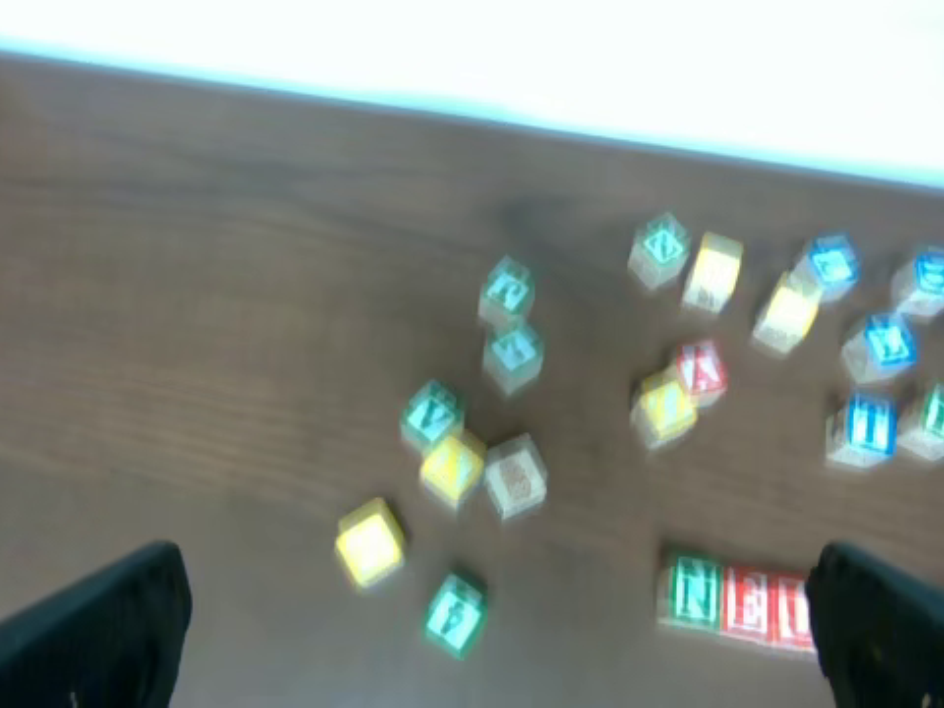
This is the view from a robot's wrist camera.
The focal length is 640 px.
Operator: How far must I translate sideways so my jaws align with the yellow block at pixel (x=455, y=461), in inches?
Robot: 0.9 in to the left
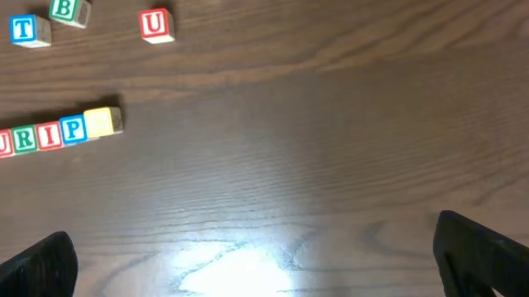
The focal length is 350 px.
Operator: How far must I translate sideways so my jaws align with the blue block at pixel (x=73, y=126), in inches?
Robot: 7.6 in to the left
